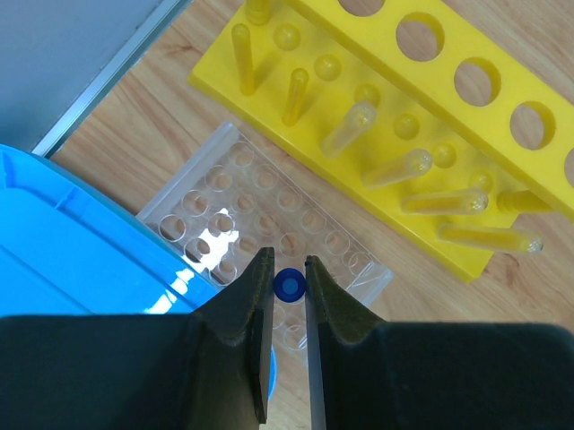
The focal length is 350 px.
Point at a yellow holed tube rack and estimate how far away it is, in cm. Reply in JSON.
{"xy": [411, 94], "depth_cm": 15.5}
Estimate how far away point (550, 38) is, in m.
0.254
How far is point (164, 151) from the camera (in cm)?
22.8
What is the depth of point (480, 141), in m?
0.154
